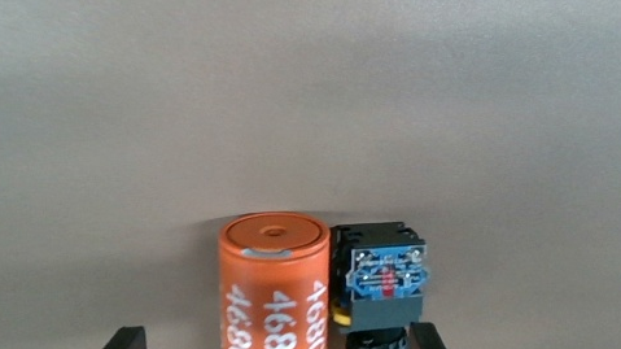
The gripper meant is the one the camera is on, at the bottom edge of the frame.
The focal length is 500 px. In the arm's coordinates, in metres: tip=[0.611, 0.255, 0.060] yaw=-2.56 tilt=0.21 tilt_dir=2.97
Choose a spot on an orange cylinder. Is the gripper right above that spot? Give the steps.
Orange cylinder: at (274, 252)
Spot straight below the gripper: (272, 296)
Offset right in the image: about 0.002 m
Offset up in the image: about 0.016 m
Image right, in the arm's axes = (cos(yaw), sin(yaw)) = (cos(-2.56), sin(-2.56)) = (-0.836, -0.549)
Image up, in the arm's axes = (-sin(yaw), cos(yaw)) = (0.549, -0.836)
Move = offset right * image right + offset up * image up = 0.002 * (-0.836, -0.549) + 0.016 * (0.549, -0.836) = (0.007, -0.014) m
Goal = tip + move = (0.611, 0.255) + (0.007, -0.014) = (0.618, 0.241) m
Distance to move = sqrt(0.007^2 + (-0.014)^2) = 0.016 m
Lined up (within 0.02 m)? 0.016 < 0.02, so yes
